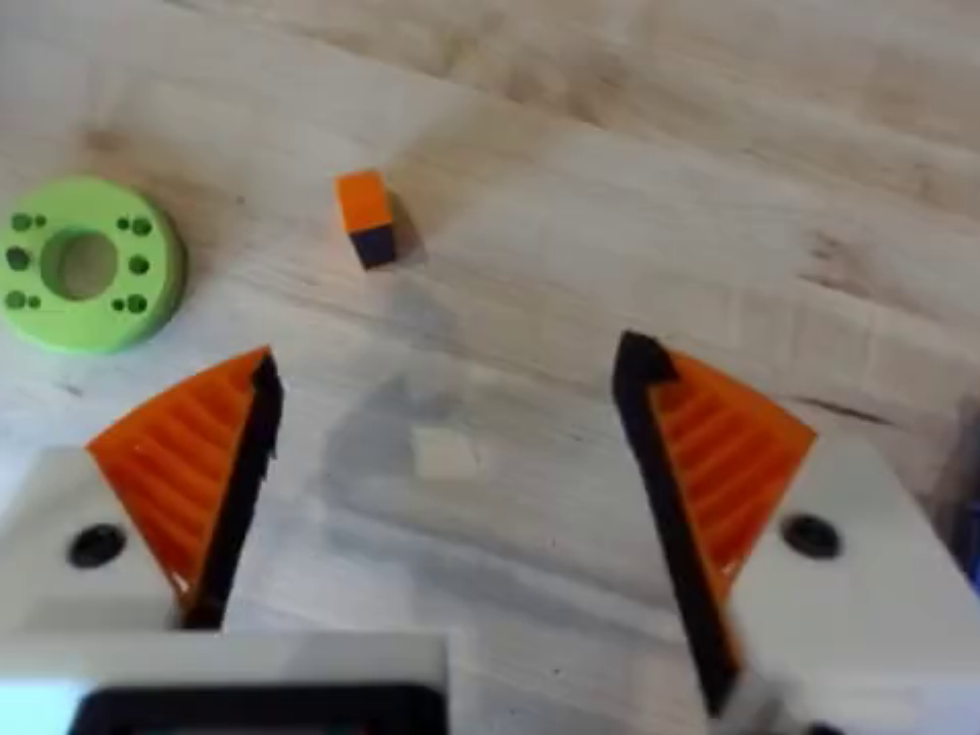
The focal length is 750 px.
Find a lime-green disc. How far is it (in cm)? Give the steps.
Pixel: (82, 207)
Edges: (87, 178), (87, 352)
Size in the image = 352 - 178 = 174 px
Real size ≈ 8.9 cm
Distance = focal length * real size / size in the image = 750 * 8.9 / 174 = 38.4 cm
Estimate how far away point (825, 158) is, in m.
0.414
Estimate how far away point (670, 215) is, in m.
0.406
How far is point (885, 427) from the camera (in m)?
0.392
